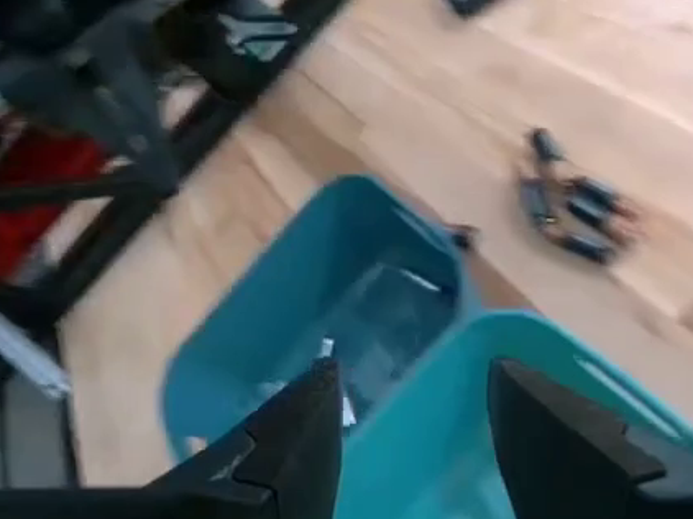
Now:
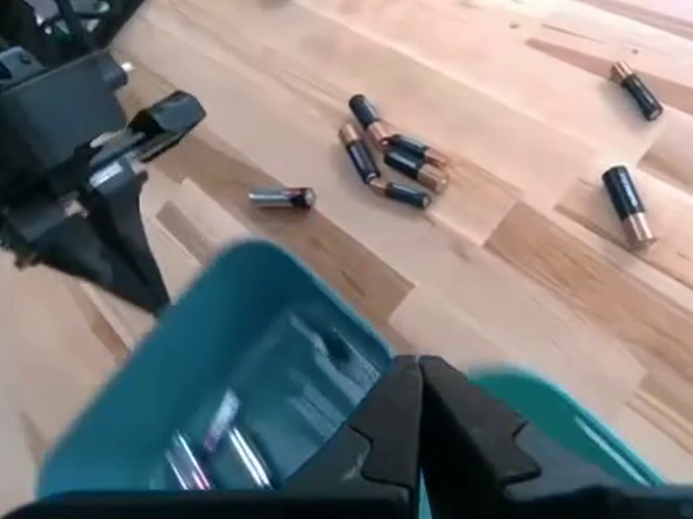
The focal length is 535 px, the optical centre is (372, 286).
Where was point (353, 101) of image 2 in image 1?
[536, 135]
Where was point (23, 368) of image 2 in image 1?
hidden
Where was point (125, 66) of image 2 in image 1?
[303, 86]
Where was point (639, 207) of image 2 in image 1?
out of view
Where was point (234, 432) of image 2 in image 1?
hidden
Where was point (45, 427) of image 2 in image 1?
hidden
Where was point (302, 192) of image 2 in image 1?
[465, 230]
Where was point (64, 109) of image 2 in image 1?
moved
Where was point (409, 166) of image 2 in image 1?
[592, 215]
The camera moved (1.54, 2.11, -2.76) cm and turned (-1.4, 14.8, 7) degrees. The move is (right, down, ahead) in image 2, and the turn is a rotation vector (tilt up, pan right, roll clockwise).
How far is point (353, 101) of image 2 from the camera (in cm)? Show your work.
In image 1: (536, 135)
Lens distortion: small
Corrected for the turn = (536, 135) rotated by (1.4, -14.8, -7) degrees = (374, 117)
Parallax in x = 374 - 353 = 21 px
Pixels from centre = 374 - 372 = 2 px
Depth = (focal length × move right - pixels from centre × move ahead) / parallax = (535 × 1.54 - 2 × (-2.76)) / 21 = (823.9 - (-5.52)) / 21 = 829.42 / 21 = 39.5 cm
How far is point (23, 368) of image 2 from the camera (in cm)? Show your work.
In image 1: hidden, so can't triangulate
Depth by eye ≈ 45.2 cm
